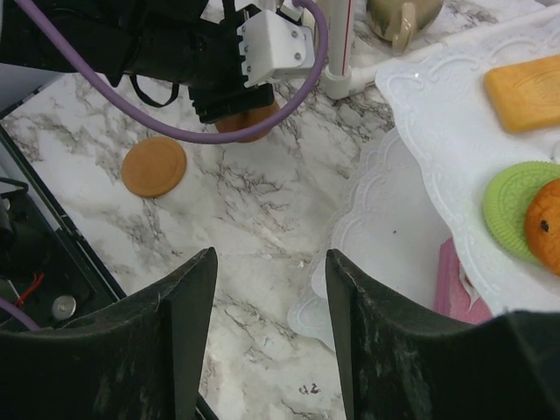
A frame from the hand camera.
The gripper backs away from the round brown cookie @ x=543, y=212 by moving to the left.
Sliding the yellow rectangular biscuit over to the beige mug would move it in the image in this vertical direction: up.
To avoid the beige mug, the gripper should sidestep left.
